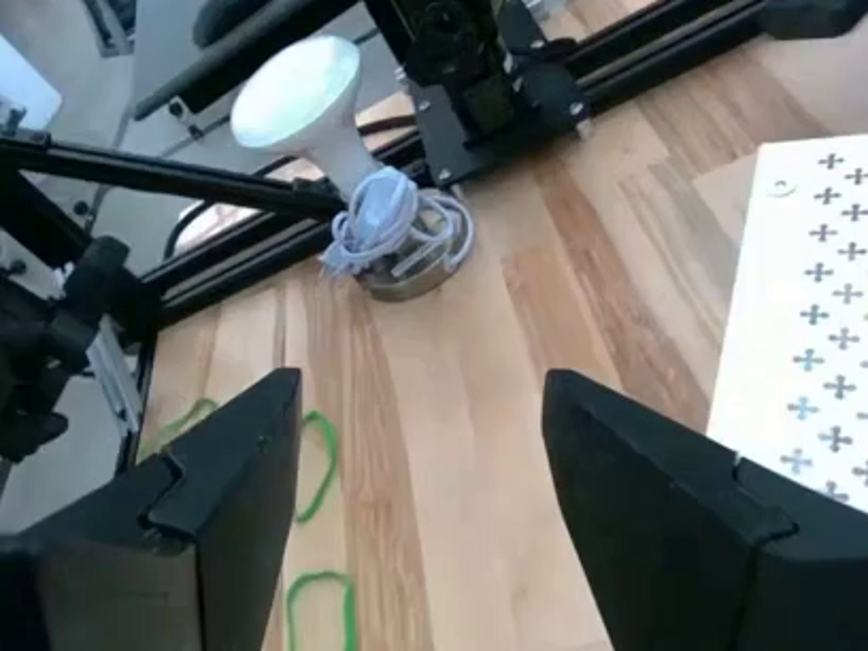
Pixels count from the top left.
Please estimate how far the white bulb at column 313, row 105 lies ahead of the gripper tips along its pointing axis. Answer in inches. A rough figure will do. 13 in
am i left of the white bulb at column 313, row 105 no
